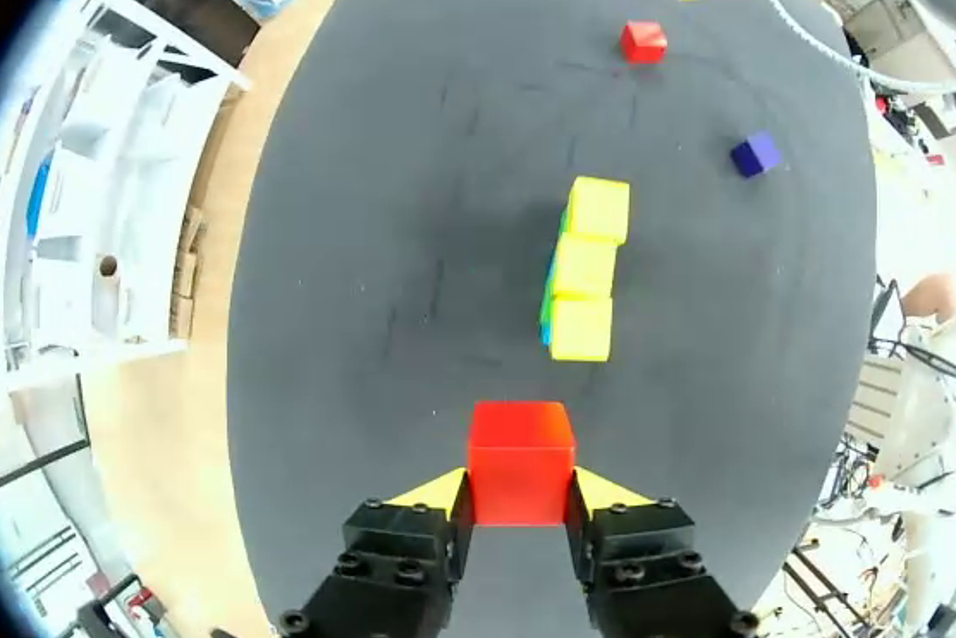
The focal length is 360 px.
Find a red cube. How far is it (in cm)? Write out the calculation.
Location: (520, 441)
Edge pixels: (468, 464), (573, 464)
Apparent size = 573 - 468 = 105 px
Actual size ~ 3.1 cm
Distance from the camera = focal length * actual size / apparent size = 360 * 3.1 / 105 = 10.6 cm
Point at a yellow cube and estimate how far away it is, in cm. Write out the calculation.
Location: (580, 320)
Edge pixels: (551, 330), (611, 330)
Apparent size = 611 - 551 = 60 px
Actual size ~ 3.2 cm
Distance from the camera = focal length * actual size / apparent size = 360 * 3.2 / 60 = 19.2 cm
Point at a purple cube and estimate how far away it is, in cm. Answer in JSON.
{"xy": [755, 155], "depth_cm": 22.9}
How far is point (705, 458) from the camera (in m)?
0.286
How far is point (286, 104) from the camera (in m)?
0.256
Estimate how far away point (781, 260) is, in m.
0.266
